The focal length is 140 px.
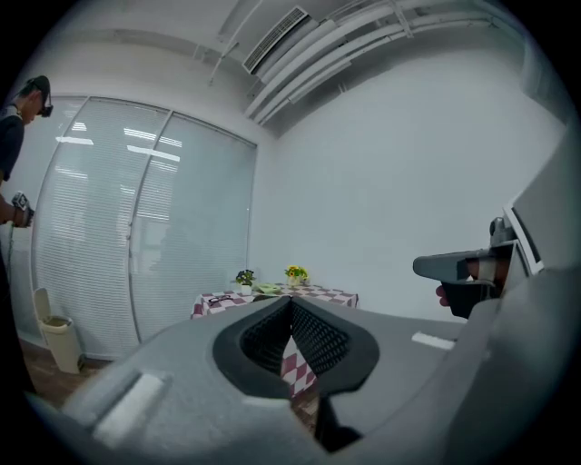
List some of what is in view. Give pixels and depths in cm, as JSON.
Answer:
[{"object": "small green plant", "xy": [245, 276], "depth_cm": 77.4}]

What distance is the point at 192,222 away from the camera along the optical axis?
1.046 meters

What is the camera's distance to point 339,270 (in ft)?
3.012

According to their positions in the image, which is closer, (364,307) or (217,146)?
(364,307)

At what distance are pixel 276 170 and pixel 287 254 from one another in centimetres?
106.3

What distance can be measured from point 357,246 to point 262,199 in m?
1.136

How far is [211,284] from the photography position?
109.6 cm

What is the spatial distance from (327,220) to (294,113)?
1.685 meters

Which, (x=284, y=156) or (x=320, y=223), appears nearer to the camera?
(x=320, y=223)

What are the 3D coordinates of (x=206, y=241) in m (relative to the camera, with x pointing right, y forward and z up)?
(-0.753, 1.117, -0.084)

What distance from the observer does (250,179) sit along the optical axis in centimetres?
147.7

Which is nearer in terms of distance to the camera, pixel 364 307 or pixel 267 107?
pixel 364 307

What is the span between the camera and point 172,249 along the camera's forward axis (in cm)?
90.8

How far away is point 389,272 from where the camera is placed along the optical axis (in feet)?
2.244

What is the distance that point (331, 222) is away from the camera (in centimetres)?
101.3

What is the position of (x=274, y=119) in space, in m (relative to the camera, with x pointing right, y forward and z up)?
(-0.247, 1.766, 1.742)

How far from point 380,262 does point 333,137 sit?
1.119 meters

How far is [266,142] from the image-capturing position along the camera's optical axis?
1.641 metres
